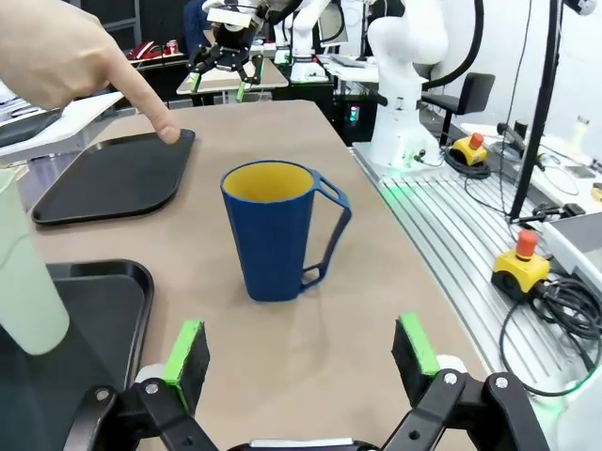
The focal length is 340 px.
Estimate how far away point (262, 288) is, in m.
0.312
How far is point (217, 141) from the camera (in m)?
0.671
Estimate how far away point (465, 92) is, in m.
2.094
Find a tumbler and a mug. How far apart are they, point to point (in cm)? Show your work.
Tumbler: pixel (25, 272), depth ≈ 21.6 cm
Mug: pixel (279, 232), depth ≈ 26.7 cm
Difference in the image plane ≈ 21.5 cm
Depth difference = 26.7 − 21.6 = 5.1 cm
Distance = √(difference in the image plane² + depth difference²) = √(21.5² + 5.1²) = 22.1 cm
